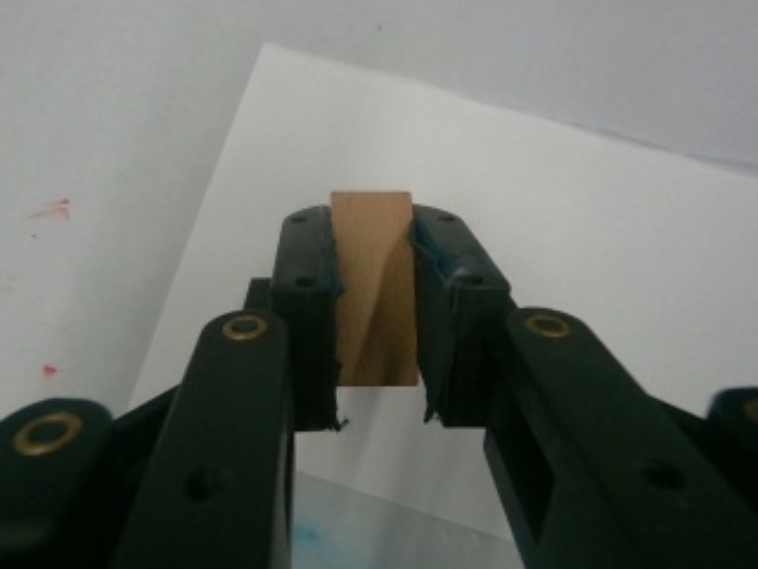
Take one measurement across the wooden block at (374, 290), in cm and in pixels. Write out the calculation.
Actual size ≈ 3.9 cm
Edge pixels: (371, 194), (378, 386)
Apparent size = √((378 - 371)² + (386 - 194)²) = 192 px
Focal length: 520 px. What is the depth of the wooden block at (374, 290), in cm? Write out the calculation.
Depth = focal length · actual size / apparent size = 520 · 3.9 / 192 = 10.6 cm
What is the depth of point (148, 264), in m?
0.135
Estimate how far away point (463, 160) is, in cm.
13.6
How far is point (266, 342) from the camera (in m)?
0.075
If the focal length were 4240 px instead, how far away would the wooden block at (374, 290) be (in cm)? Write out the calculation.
Depth = focal length · actual size / apparent size = 4240 · 3.9 / 192 = 86.1 cm
